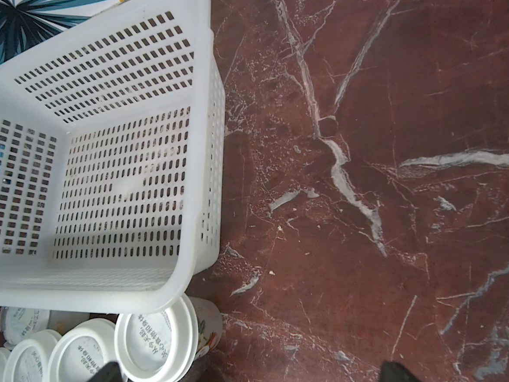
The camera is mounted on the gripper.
Q1. How far is the pale perforated basket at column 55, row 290 from the end of the gripper fingers, in centimetres? A rough figure will do.
A1. About 22 cm

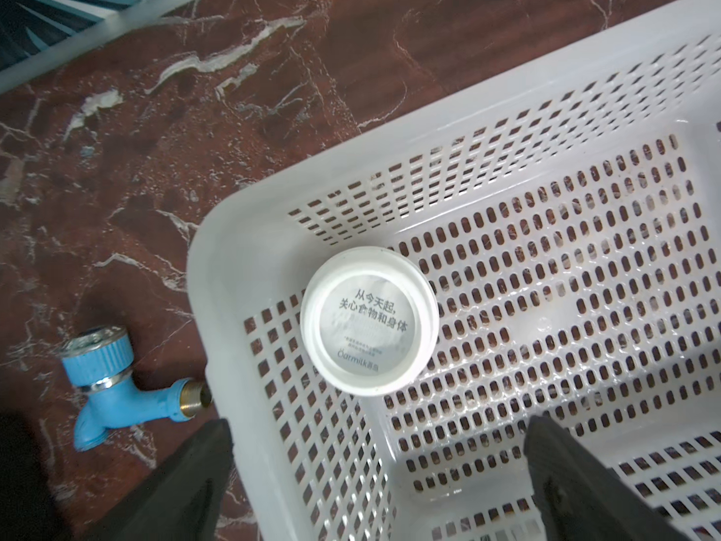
Q2. How far is the small blue fitting at column 110, row 389 from the end of the gripper fingers, in centimetres? A rough figure will do.
A2. About 24 cm

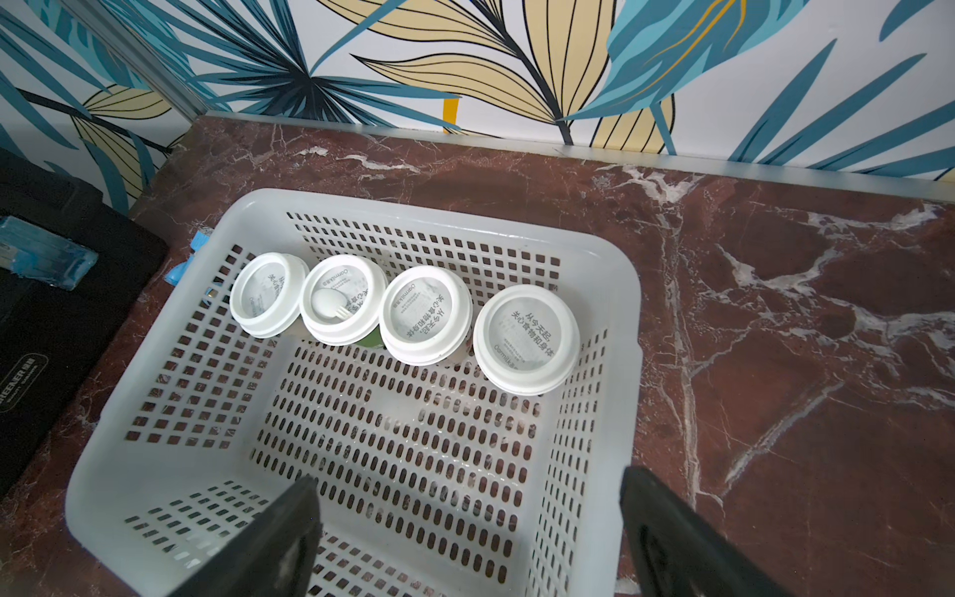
Q3. How far is the pale perforated basket at column 620, row 269 from the end of the gripper fingers, in centimetres? A rough figure will do.
A3. About 16 cm

